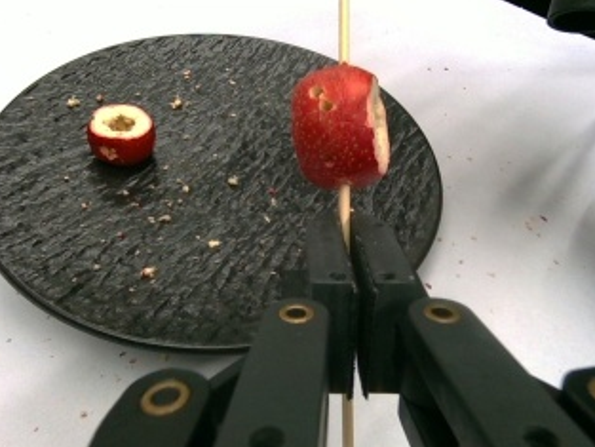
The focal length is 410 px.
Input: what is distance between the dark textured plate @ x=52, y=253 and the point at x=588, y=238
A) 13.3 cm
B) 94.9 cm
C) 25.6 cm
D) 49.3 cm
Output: C
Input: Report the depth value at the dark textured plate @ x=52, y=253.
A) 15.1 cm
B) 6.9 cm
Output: A
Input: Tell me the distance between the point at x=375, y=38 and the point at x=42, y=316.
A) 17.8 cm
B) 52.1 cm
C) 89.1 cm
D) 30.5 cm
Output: D
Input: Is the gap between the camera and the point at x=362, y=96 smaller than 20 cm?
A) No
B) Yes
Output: B
